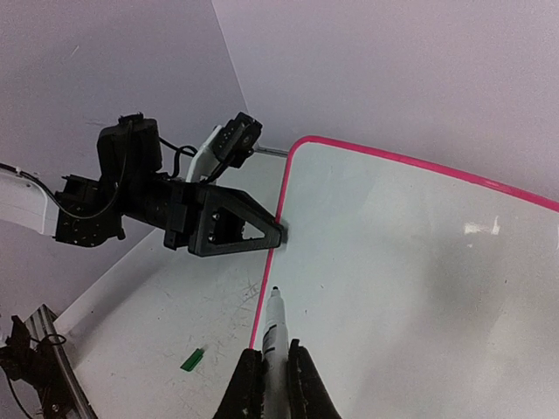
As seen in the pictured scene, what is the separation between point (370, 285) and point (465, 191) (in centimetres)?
9.8

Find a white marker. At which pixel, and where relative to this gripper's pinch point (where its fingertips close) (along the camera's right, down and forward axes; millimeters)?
(272, 327), offset (-2, -9, 9)

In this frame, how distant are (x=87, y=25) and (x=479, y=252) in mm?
728

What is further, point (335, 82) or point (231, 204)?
point (335, 82)

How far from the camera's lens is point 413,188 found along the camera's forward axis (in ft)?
0.642

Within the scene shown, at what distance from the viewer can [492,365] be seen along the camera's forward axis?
0.146 meters

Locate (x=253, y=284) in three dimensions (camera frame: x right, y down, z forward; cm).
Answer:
(-3.2, 12.3, 49.4)

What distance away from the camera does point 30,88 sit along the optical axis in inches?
16.64

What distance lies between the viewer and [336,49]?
54.3cm

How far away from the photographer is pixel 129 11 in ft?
1.711

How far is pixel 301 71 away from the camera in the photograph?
637mm

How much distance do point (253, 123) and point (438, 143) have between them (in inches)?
16.55

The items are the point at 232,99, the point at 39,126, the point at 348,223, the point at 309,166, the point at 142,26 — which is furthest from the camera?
the point at 232,99

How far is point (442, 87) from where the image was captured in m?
0.450

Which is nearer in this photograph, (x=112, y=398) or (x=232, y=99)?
(x=112, y=398)

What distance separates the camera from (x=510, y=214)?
0.484 feet

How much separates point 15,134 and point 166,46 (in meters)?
0.397

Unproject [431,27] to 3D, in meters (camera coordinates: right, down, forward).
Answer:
(0.267, -0.306, 0.393)
